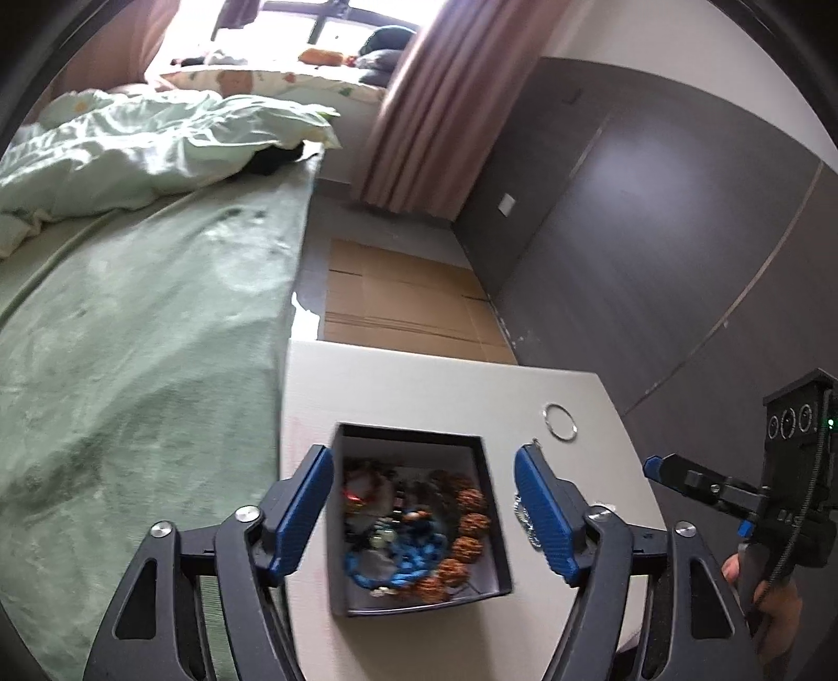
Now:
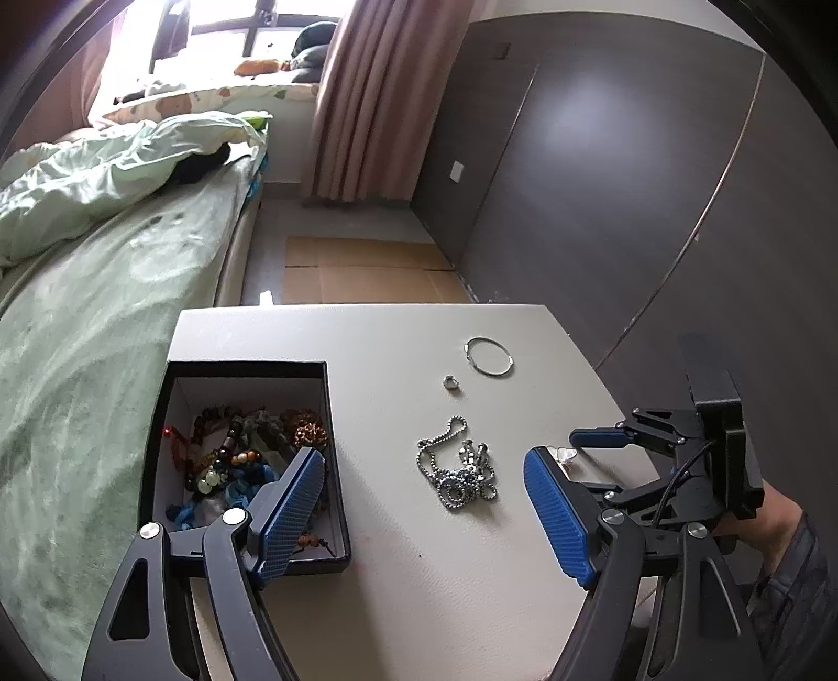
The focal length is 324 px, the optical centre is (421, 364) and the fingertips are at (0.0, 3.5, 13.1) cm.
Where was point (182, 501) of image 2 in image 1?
[343, 550]
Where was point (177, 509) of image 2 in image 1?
[346, 561]
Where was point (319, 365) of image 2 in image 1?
[475, 439]
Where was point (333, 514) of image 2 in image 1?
[486, 561]
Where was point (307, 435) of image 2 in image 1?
[473, 499]
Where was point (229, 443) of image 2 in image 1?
[401, 503]
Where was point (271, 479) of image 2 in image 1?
[436, 531]
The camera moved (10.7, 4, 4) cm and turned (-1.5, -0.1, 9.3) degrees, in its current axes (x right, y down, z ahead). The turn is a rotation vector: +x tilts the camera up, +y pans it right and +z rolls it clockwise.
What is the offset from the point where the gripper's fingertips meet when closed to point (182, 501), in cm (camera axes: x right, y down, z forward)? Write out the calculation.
Match in image 1: (343, 550)
Lens distortion: too large to triangulate
Depth ≈ 13.4 cm
Right of the camera ≈ -13.6 cm
Down from the camera ≈ 7.8 cm
Offset = (right, down, depth) - fingertips = (-13.6, 7.8, 13.4) - (0.0, 3.5, 13.1) = (-13.6, 4.3, 0.3) cm
If I closed now, would that point be between the fingertips? no
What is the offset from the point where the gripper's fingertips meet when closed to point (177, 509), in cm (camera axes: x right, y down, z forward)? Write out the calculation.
Match in image 1: (346, 561)
Lens distortion: too large to triangulate
Depth ≈ 12.4 cm
Right of the camera ≈ -13.2 cm
Down from the camera ≈ 7.9 cm
Offset = (right, down, depth) - fingertips = (-13.2, 7.9, 12.4) - (0.0, 3.5, 13.1) = (-13.2, 4.4, -0.7) cm
If I closed now, would that point be between the fingertips? no
